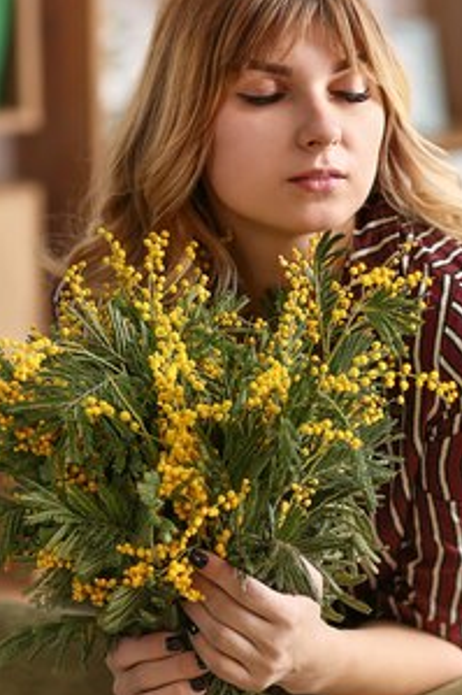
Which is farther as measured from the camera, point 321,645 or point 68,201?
point 68,201

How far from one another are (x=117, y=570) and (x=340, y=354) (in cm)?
21

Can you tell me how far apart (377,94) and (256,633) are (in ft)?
1.45

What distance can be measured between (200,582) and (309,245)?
0.91 ft

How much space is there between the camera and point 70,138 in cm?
449

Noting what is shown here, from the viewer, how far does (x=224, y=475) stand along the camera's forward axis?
162 cm

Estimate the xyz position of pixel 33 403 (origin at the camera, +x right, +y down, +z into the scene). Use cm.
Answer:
(-13, 4, 164)

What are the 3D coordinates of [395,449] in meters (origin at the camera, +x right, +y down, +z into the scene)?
(0.12, 0.08, 1.86)

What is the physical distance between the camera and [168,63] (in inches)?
74.9

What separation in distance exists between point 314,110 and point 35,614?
0.45m

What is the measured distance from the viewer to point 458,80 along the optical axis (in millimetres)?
4968

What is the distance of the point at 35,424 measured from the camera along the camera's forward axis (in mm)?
1659

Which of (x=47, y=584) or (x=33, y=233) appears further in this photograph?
(x=33, y=233)

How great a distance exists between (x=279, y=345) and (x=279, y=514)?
11cm

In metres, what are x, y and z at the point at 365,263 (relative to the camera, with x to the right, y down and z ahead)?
(0.10, -0.06, 1.88)

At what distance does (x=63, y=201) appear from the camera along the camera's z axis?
4521 mm

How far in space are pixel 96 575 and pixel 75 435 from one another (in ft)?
0.34

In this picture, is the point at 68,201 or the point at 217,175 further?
the point at 68,201

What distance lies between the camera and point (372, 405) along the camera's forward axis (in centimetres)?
168

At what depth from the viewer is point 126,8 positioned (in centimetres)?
474

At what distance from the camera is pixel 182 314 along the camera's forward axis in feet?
5.40
